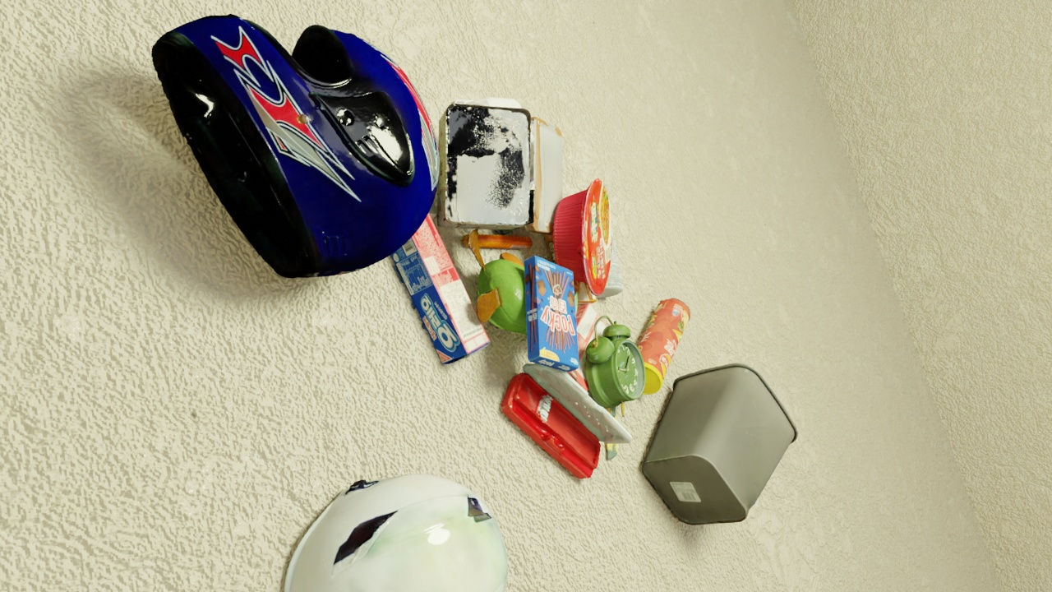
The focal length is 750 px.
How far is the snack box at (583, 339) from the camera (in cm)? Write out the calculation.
Endpoints: (590, 302), (577, 383)
Real size ≈ 13.8 cm
Size in the image = √((590 - 577)² + (383 - 302)²) = 82 px
Distance = focal length × real size / size in the image = 750 × 13.8 / 82 = 126.2 cm
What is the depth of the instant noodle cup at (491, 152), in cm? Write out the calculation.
Endpoints: (492, 98), (491, 207)
Real size ≈ 18.4 cm
Size in the image = √((492 - 491)² + (207 - 98)²) = 109 px
Distance = focal length × real size / size in the image = 750 × 18.4 / 109 = 126.6 cm
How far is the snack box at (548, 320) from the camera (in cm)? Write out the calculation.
Endpoints: (547, 260), (554, 368)
Real size ≈ 15.7 cm
Size in the image = √((554 - 547)² + (368 - 260)²) = 108 px
Distance = focal length × real size / size in the image = 750 × 15.7 / 108 = 109.0 cm
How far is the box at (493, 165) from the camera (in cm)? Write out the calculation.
Endpoints: (498, 97), (498, 230)
Real size ≈ 20.3 cm
Size in the image = 230 - 97 = 133 px
Distance = focal length × real size / size in the image = 750 × 20.3 / 133 = 114.5 cm
